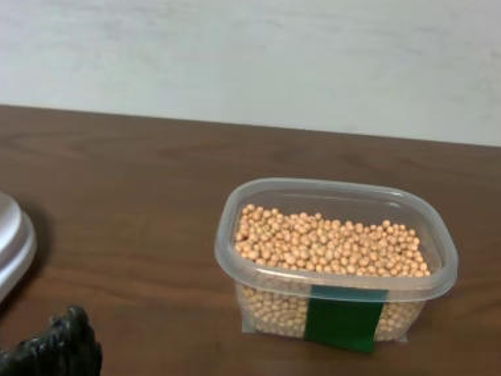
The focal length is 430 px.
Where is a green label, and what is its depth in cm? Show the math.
Location: (341, 319)
Edge pixels: (308, 308), (378, 322)
Size in the image = √((378 - 308)² + (322 - 308)²) = 71 px
Physical size ≈ 4.7 cm
Depth = focal length · physical size / size in the image = 430 · 4.7 / 71 = 28.5 cm
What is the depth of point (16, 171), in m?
0.456
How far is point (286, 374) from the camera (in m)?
0.277
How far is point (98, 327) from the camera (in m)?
0.293
